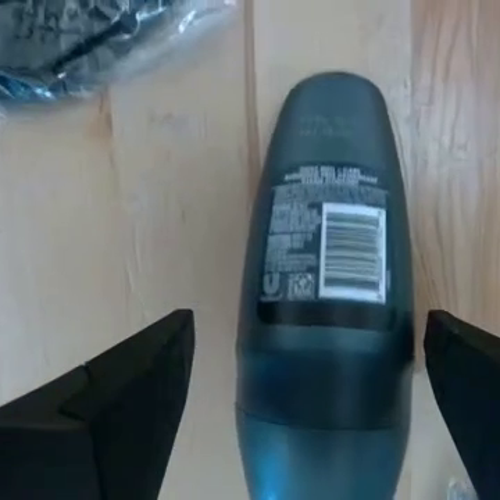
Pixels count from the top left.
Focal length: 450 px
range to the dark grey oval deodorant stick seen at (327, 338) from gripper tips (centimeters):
1.1
